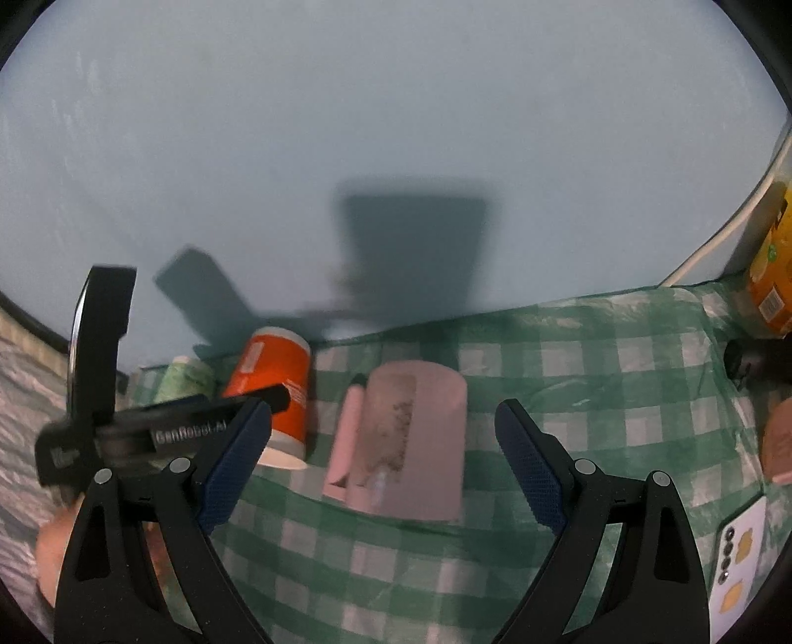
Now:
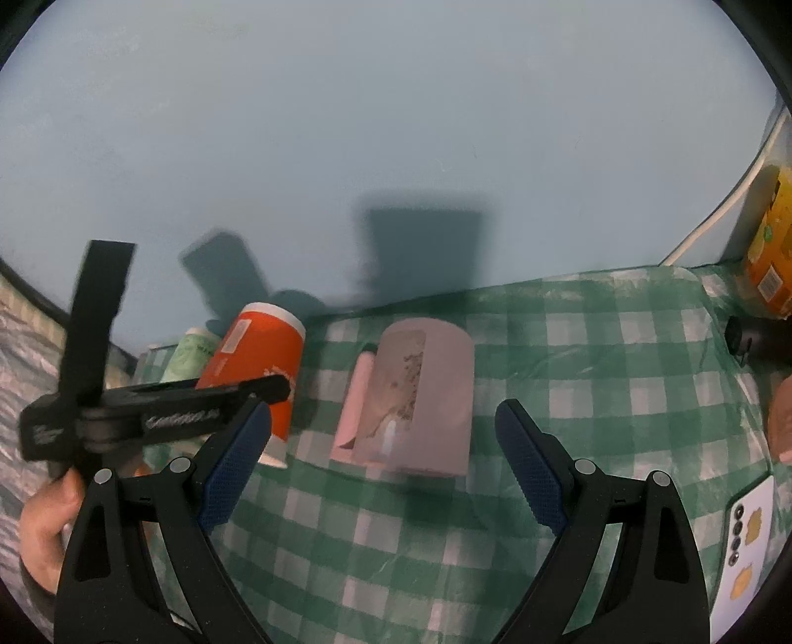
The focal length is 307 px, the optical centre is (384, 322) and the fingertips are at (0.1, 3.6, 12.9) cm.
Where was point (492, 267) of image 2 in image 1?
[489, 286]
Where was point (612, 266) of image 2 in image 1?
[610, 289]
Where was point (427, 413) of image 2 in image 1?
[419, 452]
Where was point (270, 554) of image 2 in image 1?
[270, 581]
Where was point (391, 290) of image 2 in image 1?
[379, 314]
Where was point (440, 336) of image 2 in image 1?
[431, 379]
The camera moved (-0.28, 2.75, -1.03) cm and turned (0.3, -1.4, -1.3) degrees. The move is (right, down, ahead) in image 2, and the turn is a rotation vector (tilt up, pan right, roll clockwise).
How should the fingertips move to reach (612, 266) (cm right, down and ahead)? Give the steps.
In image 1: (610, 289)
Lens distortion: too large to triangulate
Depth ≈ 21.7 cm
Right of the camera ≈ 20.5 cm
Down from the camera ≈ -5.1 cm
Offset = (right, down, depth) - fingertips = (20.5, -5.1, 21.7) - (0.1, 3.6, 12.9) = (20.4, -8.7, 8.8) cm
Between the fingers? no
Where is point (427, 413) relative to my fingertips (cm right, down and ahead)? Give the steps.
In image 1: (419, 452)
Lens distortion: too large to triangulate
Depth ≈ 16.2 cm
Right of the camera ≈ 2.4 cm
Down from the camera ≈ 5.0 cm
Offset = (right, down, depth) - fingertips = (2.4, 5.0, 16.2) - (0.1, 3.6, 12.9) = (2.3, 1.4, 3.3) cm
Between the fingers? no
